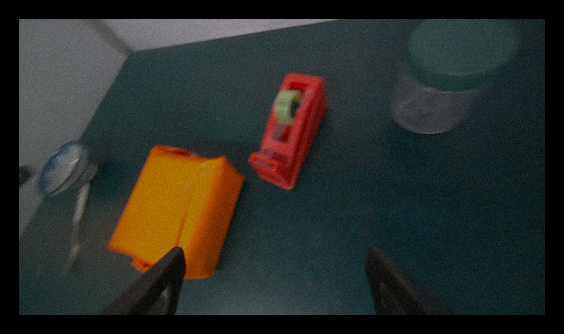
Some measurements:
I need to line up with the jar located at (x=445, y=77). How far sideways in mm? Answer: right by 167 millimeters
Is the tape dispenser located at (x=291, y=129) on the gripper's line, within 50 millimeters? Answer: yes
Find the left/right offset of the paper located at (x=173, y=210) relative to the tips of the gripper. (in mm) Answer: left by 132 millimeters
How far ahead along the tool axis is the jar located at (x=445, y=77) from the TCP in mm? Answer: ~132 millimeters
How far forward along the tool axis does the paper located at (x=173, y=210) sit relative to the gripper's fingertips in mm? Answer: ~136 millimeters
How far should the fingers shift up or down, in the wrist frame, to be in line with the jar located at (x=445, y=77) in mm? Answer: up by 58 millimeters
